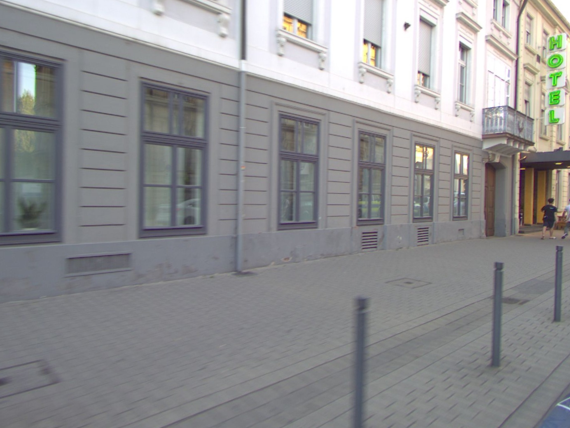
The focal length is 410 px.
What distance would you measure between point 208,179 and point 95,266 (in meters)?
2.51

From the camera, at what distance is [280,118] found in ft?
28.7

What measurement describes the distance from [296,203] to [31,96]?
5.63 metres

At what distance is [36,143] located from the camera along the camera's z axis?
19.0 ft

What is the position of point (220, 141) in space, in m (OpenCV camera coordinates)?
(-1.22, -1.31, 7.58)

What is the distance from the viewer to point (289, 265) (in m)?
8.67

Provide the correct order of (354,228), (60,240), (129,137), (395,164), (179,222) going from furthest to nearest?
(395,164) > (354,228) > (179,222) > (129,137) > (60,240)

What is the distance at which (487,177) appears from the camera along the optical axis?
18.9 meters

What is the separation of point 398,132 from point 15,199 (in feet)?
33.2

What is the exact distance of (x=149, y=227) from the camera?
6601mm

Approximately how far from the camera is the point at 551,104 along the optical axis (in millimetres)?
22190

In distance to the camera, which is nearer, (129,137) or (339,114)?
(129,137)

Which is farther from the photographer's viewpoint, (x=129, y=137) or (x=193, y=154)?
(x=193, y=154)

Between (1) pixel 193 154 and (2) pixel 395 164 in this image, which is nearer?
(1) pixel 193 154

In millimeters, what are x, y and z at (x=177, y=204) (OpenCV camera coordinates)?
(-1871, -162, 6966)

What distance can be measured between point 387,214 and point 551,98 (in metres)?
15.7

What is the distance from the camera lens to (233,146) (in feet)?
25.6

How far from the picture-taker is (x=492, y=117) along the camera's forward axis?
1768 cm

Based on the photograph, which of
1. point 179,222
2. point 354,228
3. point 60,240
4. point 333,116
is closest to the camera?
point 60,240

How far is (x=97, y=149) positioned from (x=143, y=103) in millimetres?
1120

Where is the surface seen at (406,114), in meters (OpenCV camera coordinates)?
(3.59, -2.86, 12.58)

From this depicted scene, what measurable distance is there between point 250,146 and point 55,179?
3.79 metres

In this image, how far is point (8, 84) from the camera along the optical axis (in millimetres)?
5320
